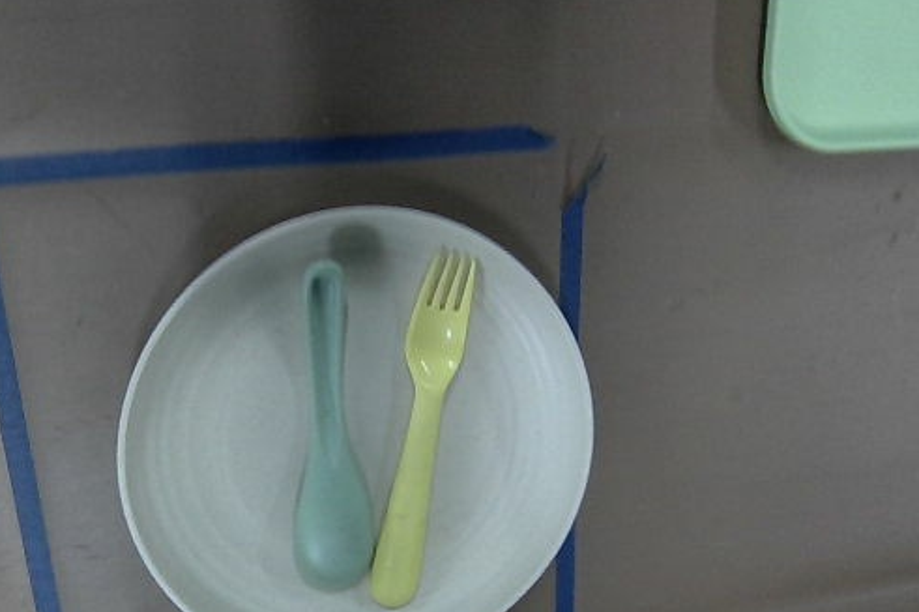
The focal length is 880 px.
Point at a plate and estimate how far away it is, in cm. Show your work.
Location: (214, 412)
Edges: (139, 548), (570, 332)
Size in the image = √((570 - 139)² + (548 - 332)²) = 482 px
Real size ≈ 20.3 cm
Depth = focal length · real size / size in the image = 880 · 20.3 / 482 = 37.1 cm
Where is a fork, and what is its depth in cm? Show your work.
Location: (435, 343)
Edges: (392, 608), (450, 251)
Size in the image = √((450 - 392)² + (608 - 251)²) = 362 px
Real size ≈ 16.2 cm
Depth = focal length · real size / size in the image = 880 · 16.2 / 362 = 39.4 cm
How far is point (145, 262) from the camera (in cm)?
34.1
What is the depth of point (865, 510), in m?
0.464
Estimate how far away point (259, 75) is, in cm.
33.0
